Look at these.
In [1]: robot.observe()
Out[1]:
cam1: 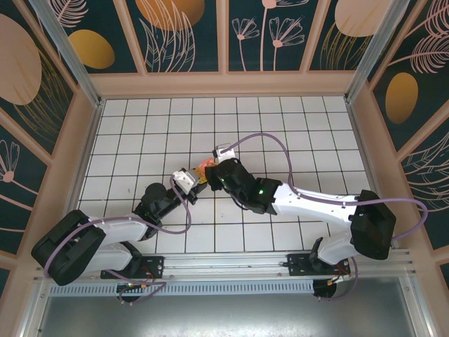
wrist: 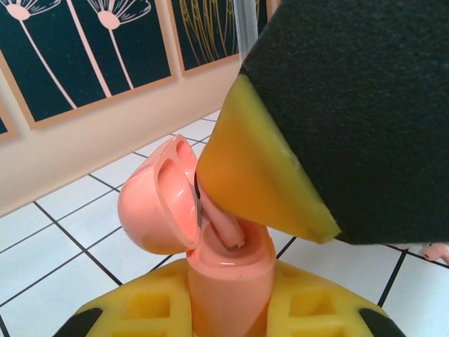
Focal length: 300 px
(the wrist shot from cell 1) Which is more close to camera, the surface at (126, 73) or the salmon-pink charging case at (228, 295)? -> The salmon-pink charging case at (228, 295)
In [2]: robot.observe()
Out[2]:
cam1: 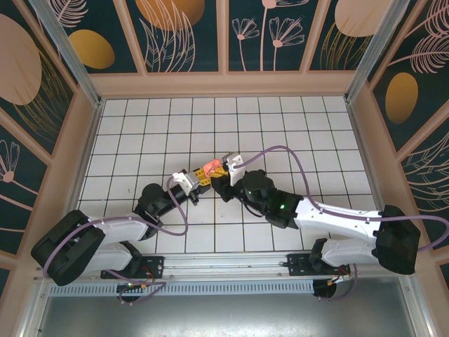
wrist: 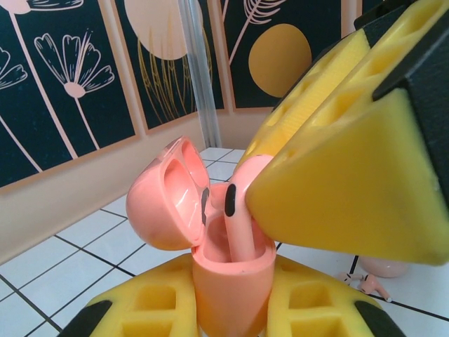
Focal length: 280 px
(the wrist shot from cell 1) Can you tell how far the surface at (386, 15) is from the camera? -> Roughly 3.9 centimeters
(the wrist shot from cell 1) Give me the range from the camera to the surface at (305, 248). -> Roughly 31.5 centimeters
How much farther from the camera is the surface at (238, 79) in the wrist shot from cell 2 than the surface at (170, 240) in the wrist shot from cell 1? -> 74.8 centimeters
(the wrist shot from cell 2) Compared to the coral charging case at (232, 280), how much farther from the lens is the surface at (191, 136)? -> Roughly 80.8 centimeters
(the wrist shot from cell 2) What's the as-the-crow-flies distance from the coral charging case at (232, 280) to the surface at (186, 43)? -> Roughly 86.8 centimeters
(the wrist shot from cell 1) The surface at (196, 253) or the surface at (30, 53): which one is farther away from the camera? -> The surface at (30, 53)
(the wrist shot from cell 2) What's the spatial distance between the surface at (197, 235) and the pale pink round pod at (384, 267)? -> Roughly 32.8 centimeters
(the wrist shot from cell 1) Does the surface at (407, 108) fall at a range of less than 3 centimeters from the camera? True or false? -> False
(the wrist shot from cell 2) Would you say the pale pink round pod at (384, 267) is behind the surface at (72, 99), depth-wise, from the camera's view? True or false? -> False
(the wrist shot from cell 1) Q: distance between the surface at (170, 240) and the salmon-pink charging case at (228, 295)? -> Roughly 1.7 centimeters
